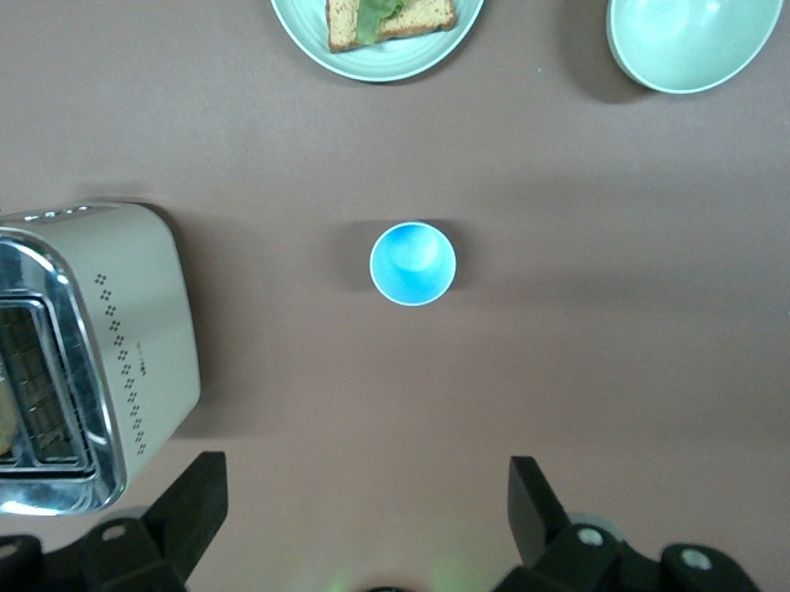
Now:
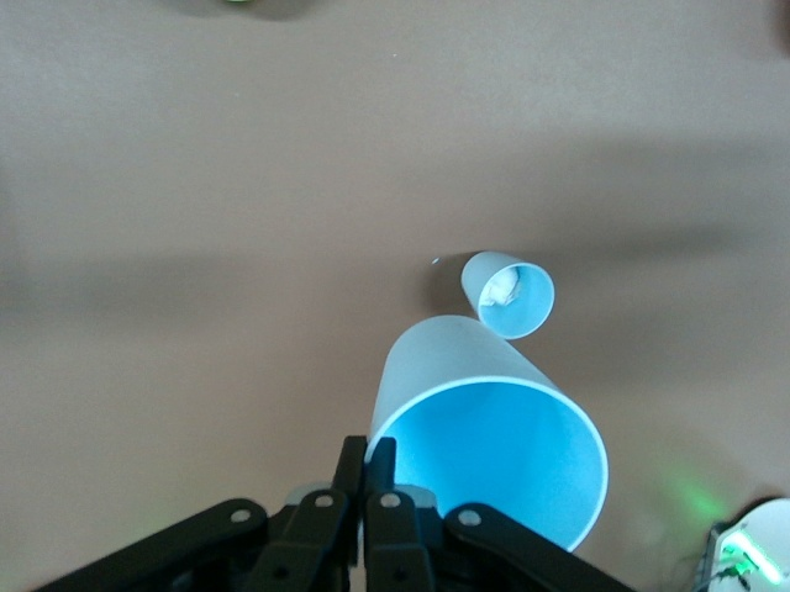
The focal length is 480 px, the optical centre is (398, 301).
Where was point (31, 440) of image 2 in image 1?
[407, 455]
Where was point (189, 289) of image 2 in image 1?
[562, 332]
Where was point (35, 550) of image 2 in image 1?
[387, 549]
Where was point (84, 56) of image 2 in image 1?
[521, 142]
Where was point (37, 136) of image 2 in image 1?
[472, 206]
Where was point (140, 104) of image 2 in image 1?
[555, 177]
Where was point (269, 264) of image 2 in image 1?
[635, 312]
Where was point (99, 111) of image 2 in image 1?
[522, 185]
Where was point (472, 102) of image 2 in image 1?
out of view
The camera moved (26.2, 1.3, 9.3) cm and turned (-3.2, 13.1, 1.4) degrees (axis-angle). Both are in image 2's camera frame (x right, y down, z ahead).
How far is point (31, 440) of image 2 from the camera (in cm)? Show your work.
In image 1: (407, 455)
Lens distortion: small
Without the rotation = (407, 455) rotated by (3.2, -13.1, -1.4) degrees = (300, 430)
Shift in x = 300 − 31 = 269 px
Pixels from centre = 300 − 398 = -98 px
Depth = (focal length × move right − pixels from centre × move ahead) ÷ shift = (480 × 26.2 − (-98) × 9.3) ÷ 269 = (12576 − (-911.4)) ÷ 269 = 13487.4 ÷ 269 = 50.1 cm
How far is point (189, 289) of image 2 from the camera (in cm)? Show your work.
In image 1: (562, 332)
Lens distortion: small
Without the rotation = (562, 332) rotated by (3.2, -13.1, -1.4) degrees = (447, 302)
Shift in x = 447 − 189 = 258 px
Pixels from centre = 447 − 398 = 49 px
Depth = (focal length × move right − pixels from centre × move ahead) ÷ shift = (480 × 26.2 − 49 × 9.3) ÷ 258 = (12576 − 455.7) ÷ 258 = 12120.3 ÷ 258 = 47.0 cm
